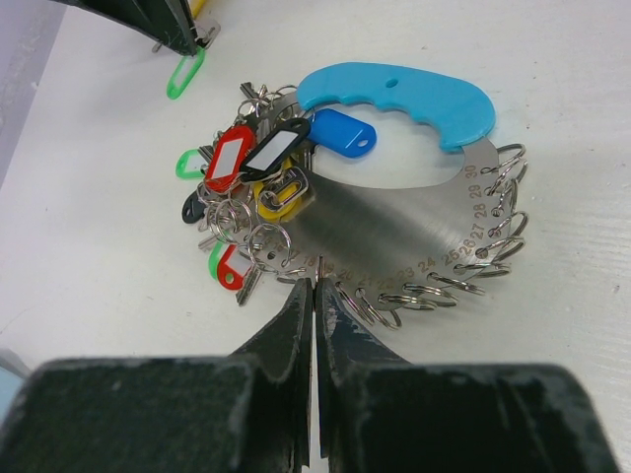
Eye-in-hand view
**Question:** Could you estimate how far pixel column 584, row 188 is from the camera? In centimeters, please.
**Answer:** 14 centimeters

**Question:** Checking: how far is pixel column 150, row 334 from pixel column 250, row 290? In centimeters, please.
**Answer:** 9 centimeters

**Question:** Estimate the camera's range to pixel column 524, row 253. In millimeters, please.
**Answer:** 149 millimeters

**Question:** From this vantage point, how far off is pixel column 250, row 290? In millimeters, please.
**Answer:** 218 millimeters

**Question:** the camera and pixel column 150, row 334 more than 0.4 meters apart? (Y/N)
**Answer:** N

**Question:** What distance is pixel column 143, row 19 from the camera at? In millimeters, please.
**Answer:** 266 millimeters

